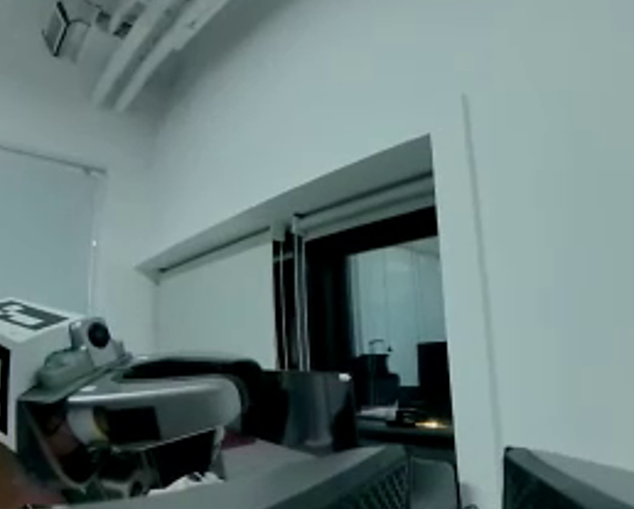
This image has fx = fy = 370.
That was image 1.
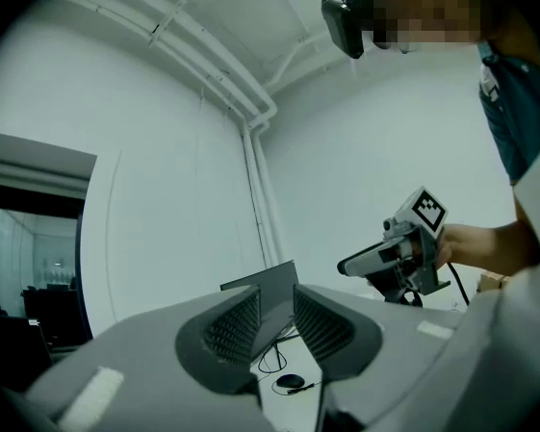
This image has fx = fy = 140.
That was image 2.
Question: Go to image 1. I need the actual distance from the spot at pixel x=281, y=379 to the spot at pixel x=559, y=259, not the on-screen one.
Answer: About 659 mm

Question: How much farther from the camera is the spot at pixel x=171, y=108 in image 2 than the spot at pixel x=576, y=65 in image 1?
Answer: 142 mm

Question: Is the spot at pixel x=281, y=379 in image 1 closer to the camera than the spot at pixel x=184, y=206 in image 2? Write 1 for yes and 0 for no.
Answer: 0

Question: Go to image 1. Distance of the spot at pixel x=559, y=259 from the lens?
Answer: About 627 mm

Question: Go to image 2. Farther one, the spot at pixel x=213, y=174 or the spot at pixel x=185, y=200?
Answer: The spot at pixel x=213, y=174

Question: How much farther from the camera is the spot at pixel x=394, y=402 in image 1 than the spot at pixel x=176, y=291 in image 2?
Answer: 542 mm

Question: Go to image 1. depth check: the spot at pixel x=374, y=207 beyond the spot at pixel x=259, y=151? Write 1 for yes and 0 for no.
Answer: 0

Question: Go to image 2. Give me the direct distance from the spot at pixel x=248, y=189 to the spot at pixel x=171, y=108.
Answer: About 880 mm

